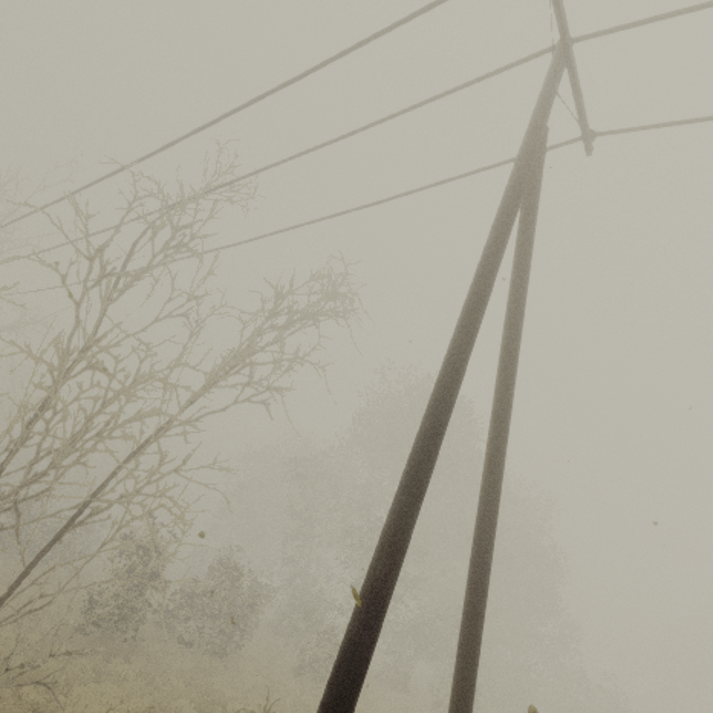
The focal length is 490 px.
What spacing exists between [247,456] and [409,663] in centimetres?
2492

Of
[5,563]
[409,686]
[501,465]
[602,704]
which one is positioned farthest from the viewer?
[602,704]

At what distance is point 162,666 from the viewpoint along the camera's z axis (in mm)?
14254

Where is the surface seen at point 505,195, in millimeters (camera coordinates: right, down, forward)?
(1737, -1831, 5805)

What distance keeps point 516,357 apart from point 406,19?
16.7 feet

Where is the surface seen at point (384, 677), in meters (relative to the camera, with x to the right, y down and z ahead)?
(1.67, 18.69, 26.95)

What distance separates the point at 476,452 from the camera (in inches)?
1113

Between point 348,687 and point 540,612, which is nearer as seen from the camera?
point 348,687

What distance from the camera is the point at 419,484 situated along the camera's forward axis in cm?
416

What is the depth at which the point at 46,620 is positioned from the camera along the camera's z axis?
14700 millimetres

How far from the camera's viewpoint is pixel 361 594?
3779 millimetres

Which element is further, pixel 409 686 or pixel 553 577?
pixel 553 577

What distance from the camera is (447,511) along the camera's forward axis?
98.0 ft

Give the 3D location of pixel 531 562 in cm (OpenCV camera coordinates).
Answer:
(1121, 1324, 3005)

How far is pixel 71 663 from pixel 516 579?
28426 millimetres

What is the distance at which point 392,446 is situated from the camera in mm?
29114

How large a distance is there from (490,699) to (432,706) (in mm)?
9531

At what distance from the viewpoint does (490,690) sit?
2852cm

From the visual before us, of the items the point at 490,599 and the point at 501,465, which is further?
the point at 490,599

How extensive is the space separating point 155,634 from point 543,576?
959 inches

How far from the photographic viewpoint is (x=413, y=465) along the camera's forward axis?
4.24 metres

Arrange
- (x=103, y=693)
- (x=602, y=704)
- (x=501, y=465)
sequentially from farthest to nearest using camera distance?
1. (x=602, y=704)
2. (x=103, y=693)
3. (x=501, y=465)

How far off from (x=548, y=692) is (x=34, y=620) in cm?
3229
